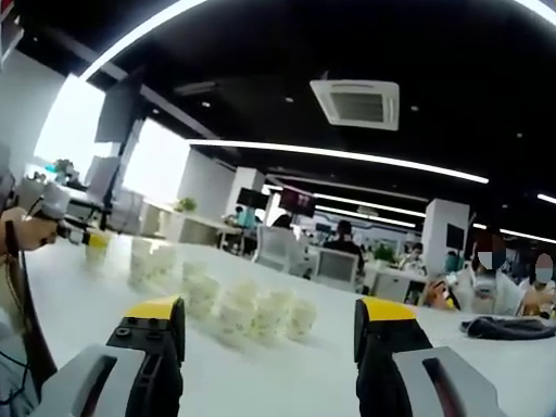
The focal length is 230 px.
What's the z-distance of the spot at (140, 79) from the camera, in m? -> approximately 0.754 metres
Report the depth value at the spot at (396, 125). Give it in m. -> approximately 2.398 metres
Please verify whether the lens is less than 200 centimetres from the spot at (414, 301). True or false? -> false
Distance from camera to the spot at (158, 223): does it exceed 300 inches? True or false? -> false
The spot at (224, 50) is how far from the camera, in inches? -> approximately 93.1 inches
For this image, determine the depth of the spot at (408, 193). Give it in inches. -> approximately 211.6 inches
